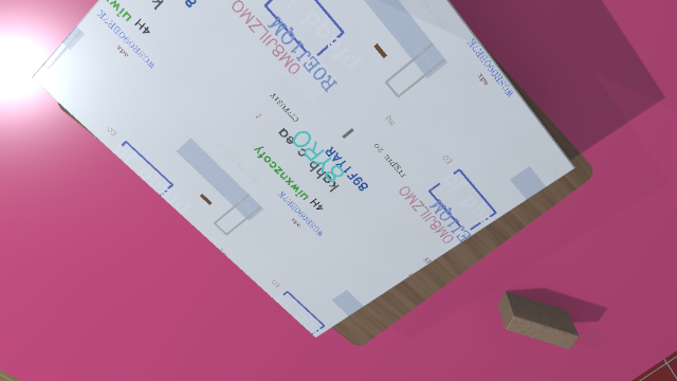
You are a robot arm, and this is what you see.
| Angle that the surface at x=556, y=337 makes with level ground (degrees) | 1 deg |
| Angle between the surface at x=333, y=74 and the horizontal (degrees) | 0 deg |
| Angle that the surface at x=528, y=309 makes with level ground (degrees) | 90 deg |
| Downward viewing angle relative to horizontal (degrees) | 64 deg |
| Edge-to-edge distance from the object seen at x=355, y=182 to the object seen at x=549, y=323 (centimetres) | 10.1 centimeters |
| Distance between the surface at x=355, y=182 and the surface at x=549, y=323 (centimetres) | 20.4 centimeters |
